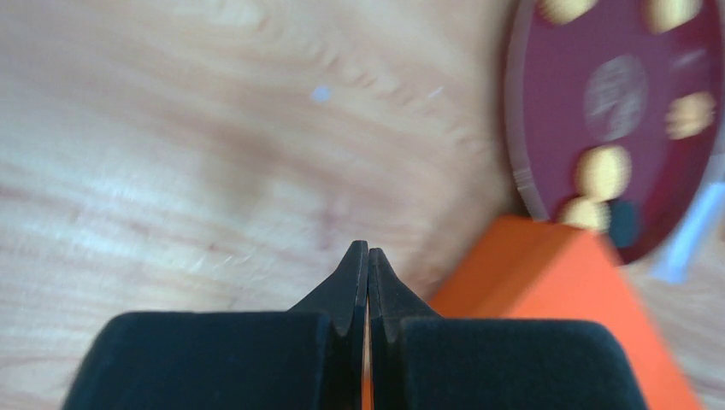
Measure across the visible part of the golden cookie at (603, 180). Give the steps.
True span: about 4.9 cm
Edges: (603, 145), (603, 201)
Span in pixels = 201 - 145 = 56 px
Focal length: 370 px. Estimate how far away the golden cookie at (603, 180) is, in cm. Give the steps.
Depth = focal length * true span / span in pixels = 370 * 4.9 / 56 = 32.4 cm
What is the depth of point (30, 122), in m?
0.16
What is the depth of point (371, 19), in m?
0.23
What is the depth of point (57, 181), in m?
0.17
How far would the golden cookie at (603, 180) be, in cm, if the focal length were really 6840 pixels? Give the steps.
Depth = focal length * true span / span in pixels = 6840 * 4.9 / 56 = 598.5 cm
